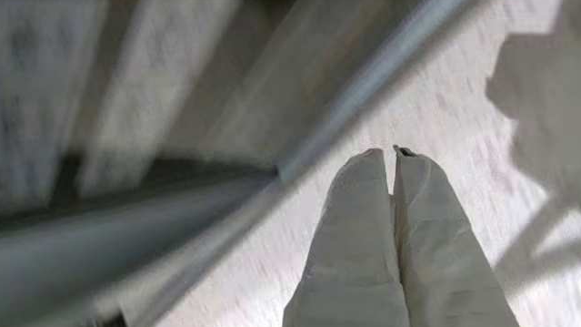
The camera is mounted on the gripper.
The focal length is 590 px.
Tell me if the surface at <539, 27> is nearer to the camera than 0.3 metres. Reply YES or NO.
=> YES.
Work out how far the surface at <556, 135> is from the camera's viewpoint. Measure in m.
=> 0.130 metres.
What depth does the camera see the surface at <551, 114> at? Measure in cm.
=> 12.9 centimetres.
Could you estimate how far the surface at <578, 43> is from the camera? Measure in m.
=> 0.121 metres.
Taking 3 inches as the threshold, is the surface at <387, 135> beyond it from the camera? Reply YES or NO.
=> YES.
